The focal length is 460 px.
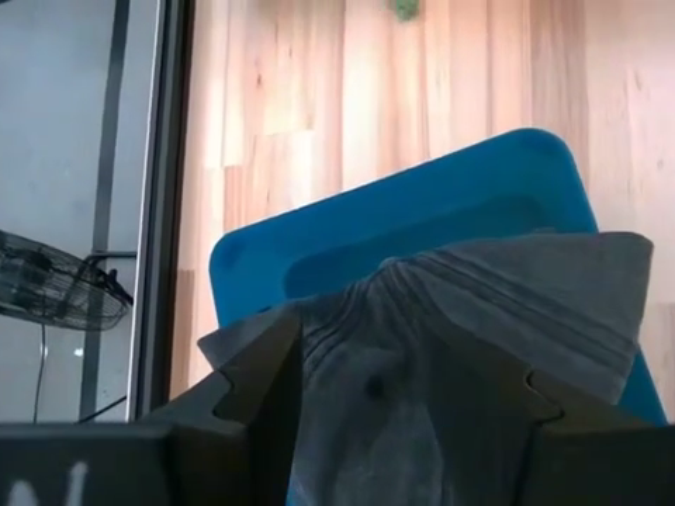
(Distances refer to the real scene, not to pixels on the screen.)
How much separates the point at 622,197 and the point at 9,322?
6.569 feet

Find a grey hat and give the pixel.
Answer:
[526,309]

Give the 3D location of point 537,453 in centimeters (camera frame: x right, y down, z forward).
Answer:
(2.5, 2.6, 5.8)

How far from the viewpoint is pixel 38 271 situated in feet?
3.601

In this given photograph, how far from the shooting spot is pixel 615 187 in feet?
0.799

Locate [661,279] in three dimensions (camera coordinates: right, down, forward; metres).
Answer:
(0.162, 0.013, 0.231)

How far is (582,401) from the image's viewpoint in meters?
0.065

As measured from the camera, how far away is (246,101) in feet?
1.103

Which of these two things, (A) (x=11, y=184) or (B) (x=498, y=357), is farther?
(A) (x=11, y=184)

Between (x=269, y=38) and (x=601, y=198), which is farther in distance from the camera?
(x=269, y=38)

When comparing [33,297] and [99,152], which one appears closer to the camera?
[33,297]

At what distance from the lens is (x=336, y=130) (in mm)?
307

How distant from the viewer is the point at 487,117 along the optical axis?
272 millimetres

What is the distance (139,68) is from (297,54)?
1.554 meters

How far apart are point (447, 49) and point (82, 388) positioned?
162.1cm

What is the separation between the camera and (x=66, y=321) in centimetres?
130.8

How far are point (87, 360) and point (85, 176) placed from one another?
26.38 inches

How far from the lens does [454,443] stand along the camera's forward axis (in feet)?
0.277
